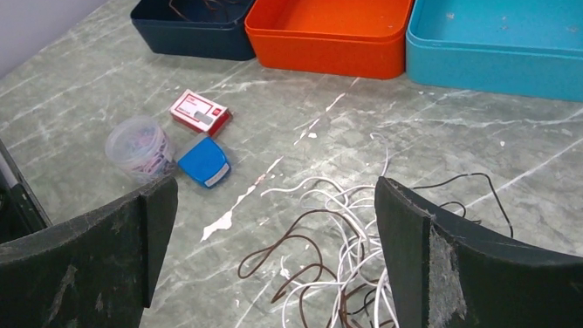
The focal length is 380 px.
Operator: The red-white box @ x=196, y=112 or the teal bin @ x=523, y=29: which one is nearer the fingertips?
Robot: The red-white box — that one's closer.
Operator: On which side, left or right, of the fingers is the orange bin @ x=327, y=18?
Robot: Right!
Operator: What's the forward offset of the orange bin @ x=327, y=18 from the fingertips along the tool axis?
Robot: Around 0.360 m to go.
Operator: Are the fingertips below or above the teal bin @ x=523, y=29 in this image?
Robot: The fingertips appear below the teal bin @ x=523, y=29 in the image.
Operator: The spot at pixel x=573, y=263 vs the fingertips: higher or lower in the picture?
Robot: In the picture, the spot at pixel x=573, y=263 appears lower than the fingertips.
